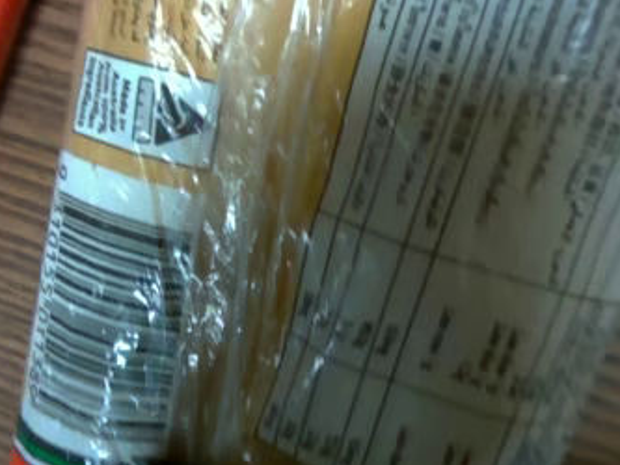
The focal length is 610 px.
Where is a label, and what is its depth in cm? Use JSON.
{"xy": [146, 112], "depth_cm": 7.6}
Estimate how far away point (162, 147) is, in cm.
7.6
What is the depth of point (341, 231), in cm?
6.7
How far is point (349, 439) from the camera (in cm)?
7.1
